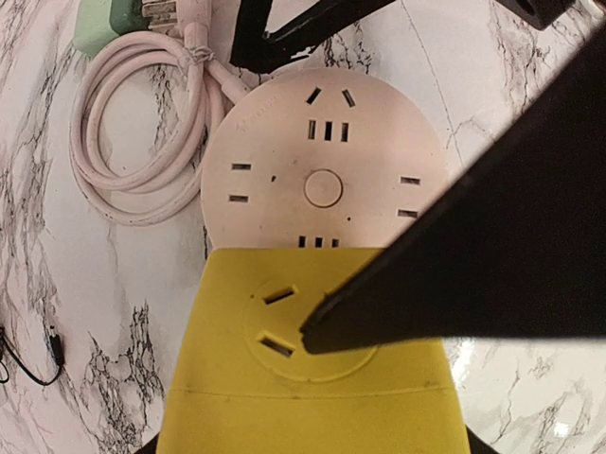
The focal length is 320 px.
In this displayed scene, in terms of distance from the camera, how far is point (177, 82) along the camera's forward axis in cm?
15.2

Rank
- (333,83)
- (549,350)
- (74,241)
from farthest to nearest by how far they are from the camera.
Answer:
(74,241)
(549,350)
(333,83)

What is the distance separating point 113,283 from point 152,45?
0.139m

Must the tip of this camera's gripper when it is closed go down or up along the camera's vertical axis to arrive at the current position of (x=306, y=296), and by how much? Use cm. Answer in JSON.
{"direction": "up", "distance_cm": 3.9}

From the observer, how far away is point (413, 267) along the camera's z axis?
0.029 meters

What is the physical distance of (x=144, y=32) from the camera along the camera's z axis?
13.5 centimetres

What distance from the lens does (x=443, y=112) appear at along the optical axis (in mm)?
141

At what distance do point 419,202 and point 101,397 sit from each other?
23.6 centimetres

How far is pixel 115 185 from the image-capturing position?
153 millimetres

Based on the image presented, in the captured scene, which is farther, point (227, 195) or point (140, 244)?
point (140, 244)

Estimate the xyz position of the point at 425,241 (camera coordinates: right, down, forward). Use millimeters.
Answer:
(10, 1, 27)

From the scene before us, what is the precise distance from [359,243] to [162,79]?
139 millimetres

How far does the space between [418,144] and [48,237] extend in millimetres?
229

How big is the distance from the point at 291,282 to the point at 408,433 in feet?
0.141

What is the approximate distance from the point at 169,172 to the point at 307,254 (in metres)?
0.104

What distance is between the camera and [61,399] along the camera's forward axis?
18.1 centimetres

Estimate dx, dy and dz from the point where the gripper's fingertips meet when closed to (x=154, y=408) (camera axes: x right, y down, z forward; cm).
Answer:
(-10.1, 6.0, 7.7)

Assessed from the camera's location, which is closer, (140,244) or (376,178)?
(376,178)

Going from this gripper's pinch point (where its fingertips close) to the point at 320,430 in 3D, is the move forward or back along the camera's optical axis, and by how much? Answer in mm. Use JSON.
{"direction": "back", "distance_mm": 46}

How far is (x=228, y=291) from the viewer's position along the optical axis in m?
0.073

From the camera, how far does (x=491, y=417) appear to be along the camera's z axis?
0.150 m

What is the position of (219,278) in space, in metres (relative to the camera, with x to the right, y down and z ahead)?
(-0.022, 0.011, 0.076)

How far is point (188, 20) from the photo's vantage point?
123 millimetres

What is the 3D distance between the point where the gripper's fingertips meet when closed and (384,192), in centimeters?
7.8

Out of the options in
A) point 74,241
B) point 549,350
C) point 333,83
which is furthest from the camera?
point 74,241

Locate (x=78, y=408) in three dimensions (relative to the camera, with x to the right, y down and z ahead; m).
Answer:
(-0.180, 0.136, 0.179)

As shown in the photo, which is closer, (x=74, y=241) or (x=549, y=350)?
(x=549, y=350)
